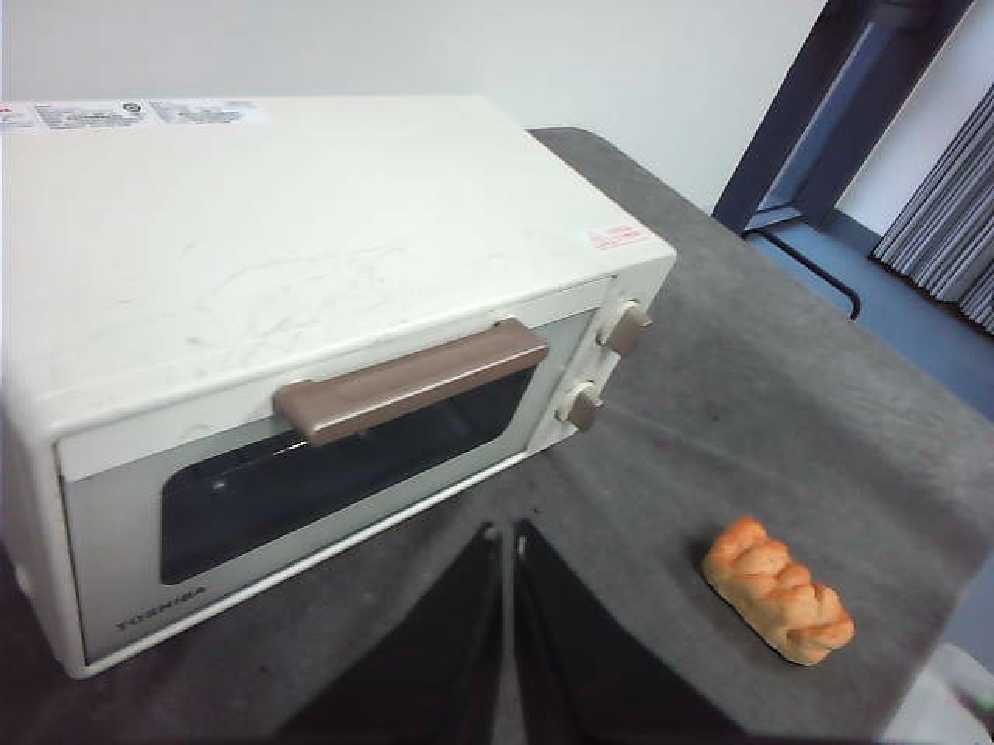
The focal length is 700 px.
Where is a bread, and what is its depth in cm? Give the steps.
Location: (799, 616)
Endpoints: (748, 623), (805, 566)
Span in pixels = √((805 − 748)² + (623 − 566)²) = 81 px
Actual span ≈ 5.7 cm
Depth = focal length × actual span ÷ span in pixels = 700 × 5.7 ÷ 81 = 49.3 cm
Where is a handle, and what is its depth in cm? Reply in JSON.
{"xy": [330, 410], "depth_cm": 27.6}
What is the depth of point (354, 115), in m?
0.44
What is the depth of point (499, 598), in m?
0.10
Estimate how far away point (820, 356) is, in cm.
84.4
